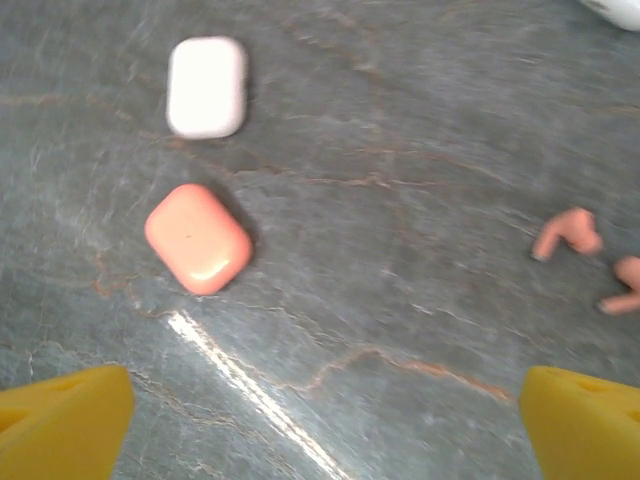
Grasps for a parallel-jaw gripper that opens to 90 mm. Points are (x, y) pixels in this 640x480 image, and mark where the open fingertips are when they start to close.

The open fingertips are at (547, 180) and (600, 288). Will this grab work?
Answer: Yes

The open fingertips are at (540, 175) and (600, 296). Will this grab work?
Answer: Yes

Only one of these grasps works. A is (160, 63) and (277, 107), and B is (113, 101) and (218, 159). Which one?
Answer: A

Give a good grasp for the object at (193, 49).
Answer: [[165, 99], [265, 91]]

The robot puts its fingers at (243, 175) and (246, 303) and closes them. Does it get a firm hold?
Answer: No

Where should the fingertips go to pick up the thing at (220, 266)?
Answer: [[164, 278], [245, 200]]

